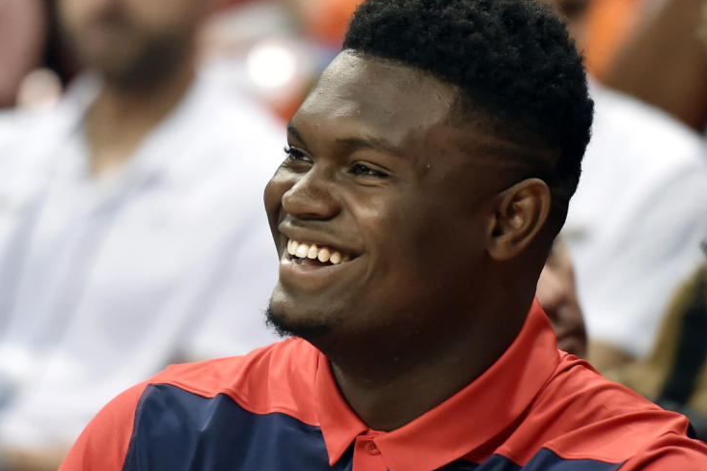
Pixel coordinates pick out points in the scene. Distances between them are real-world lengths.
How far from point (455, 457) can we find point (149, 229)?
168 inches

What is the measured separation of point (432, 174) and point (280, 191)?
11.6 inches

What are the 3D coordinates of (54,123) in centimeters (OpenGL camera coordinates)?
(-92, 35, -863)

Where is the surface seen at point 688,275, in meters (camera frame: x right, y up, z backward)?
(0.68, -0.08, -5.72)

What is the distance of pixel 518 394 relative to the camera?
137 inches

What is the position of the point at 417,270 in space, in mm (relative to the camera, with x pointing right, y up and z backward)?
(78, -43, -3429)

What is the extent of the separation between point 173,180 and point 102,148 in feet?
1.62

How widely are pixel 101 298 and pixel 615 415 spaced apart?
4166 millimetres

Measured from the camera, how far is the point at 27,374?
7581 mm

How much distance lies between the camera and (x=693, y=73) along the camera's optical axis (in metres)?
8.26

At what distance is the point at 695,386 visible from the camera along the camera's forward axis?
16.8 feet

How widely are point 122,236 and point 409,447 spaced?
4230mm

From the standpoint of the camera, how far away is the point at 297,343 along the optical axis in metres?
3.90

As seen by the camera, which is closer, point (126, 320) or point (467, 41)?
point (467, 41)

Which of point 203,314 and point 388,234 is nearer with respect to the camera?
point 388,234

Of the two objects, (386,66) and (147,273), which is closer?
(386,66)

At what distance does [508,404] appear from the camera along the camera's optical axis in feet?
11.4

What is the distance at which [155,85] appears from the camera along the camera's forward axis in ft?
26.8

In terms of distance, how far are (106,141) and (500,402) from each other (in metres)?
4.83

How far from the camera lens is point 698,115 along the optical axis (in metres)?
8.55

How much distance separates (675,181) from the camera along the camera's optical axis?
23.5 ft
